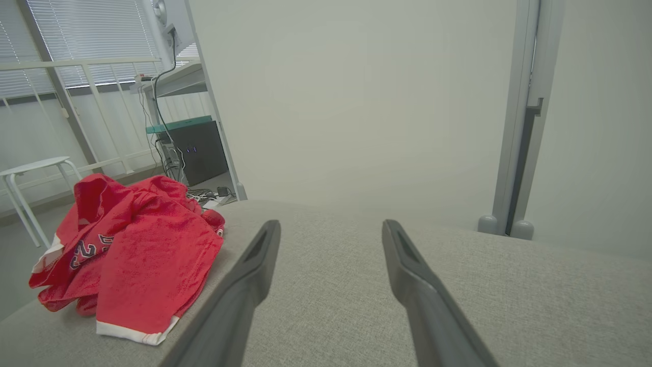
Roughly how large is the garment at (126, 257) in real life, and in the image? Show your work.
True size ≈ 17.7 cm
Opposite edges: (96, 322), (166, 177)
Size in pixels = √((166 - 96)² + (322 - 177)²) = 161 px
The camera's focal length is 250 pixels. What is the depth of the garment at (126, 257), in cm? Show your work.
Distance = focal length · true size / size in pixels = 250 · 17.7 / 161 = 27.5 cm
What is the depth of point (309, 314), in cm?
22.9
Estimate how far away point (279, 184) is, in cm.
97.1
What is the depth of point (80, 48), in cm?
200.9
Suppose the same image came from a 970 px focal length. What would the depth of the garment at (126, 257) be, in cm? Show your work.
Distance = focal length · true size / size in pixels = 970 · 17.7 / 161 = 106.6 cm
